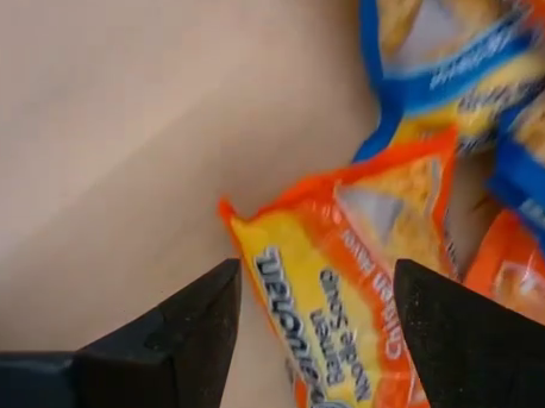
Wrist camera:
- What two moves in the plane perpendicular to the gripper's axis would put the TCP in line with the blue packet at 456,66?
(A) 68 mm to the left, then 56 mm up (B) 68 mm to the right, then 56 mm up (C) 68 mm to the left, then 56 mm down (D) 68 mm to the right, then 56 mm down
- B
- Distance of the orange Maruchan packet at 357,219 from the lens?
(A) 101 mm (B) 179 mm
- B
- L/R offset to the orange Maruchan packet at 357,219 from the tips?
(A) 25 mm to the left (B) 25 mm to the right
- B
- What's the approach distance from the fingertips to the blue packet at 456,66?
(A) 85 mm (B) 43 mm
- A
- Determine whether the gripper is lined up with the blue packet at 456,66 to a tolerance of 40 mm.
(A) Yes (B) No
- B
